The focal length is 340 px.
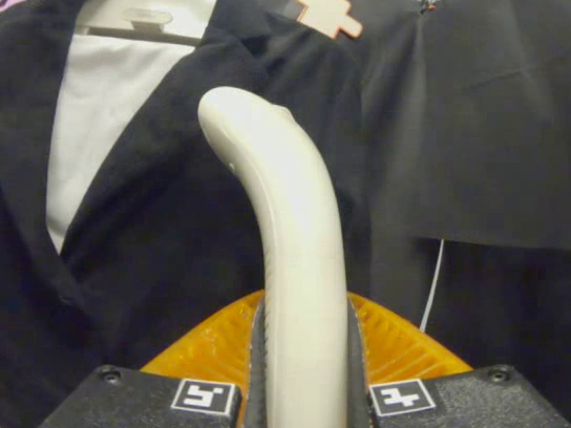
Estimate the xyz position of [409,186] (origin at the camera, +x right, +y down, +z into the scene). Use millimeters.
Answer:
(294, -69, 764)

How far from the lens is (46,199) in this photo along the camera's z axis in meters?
0.198

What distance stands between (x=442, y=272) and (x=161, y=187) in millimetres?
744

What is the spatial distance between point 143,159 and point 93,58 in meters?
0.120

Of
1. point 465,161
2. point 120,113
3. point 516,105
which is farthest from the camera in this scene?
point 465,161

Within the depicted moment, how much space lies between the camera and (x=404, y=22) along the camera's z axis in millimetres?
753

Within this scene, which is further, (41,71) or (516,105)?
(516,105)

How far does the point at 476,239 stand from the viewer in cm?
56.2

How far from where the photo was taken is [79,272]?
194mm

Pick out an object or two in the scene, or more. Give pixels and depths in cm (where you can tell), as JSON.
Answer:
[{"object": "cream garment steamer", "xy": [292, 238]}, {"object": "black jacket", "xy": [155, 196], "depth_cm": 21.0}, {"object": "white hanger", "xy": [161, 2]}, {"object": "white shirt", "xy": [98, 113], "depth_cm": 21.7}, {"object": "thin white cord", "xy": [434, 285]}]

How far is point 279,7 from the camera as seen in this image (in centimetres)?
67.9

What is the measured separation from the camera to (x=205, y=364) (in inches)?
3.57

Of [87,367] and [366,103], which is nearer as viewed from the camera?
[87,367]

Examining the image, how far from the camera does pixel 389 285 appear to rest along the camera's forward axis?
0.752 m

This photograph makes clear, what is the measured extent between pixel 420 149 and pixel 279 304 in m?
0.741

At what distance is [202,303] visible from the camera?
215 mm

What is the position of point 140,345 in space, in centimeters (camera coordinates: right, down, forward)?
(-10.1, 10.9, 20.3)

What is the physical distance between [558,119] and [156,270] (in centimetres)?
58.7
